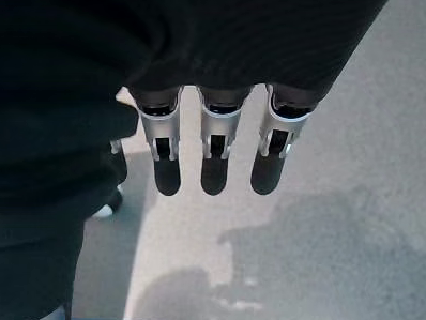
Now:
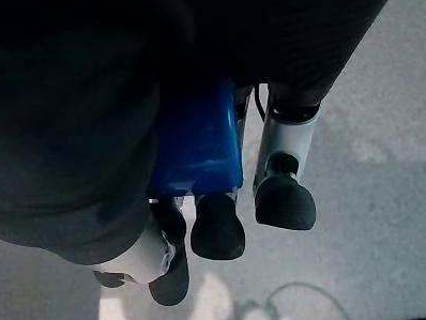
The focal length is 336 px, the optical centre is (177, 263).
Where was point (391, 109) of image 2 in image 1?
[415, 207]
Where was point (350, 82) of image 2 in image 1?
[378, 177]
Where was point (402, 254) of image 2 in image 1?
out of view
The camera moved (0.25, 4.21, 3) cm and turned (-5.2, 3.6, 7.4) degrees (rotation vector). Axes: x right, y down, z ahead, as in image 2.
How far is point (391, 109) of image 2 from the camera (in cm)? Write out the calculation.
In image 1: (415, 207)
Lens distortion: small
With the camera's turn undone = (415, 207) rotated by (5.2, -3.6, -7.4) degrees = (379, 150)
Parallax in y = 150 − 109 = 41 px
Pixels from centre = 150 − 263 = -113 px
Depth = (focal length × move down − pixels from centre × move ahead) / parallax = (336 × 4.21 − (-113) × 3) / 41 = (1414.56 − (-339)) / 41 = 1753.56 / 41 = 42.8 cm
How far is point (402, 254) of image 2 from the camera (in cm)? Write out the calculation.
In image 1: out of view, so can't triangulate
Estimated depth ≈ 39.2 cm
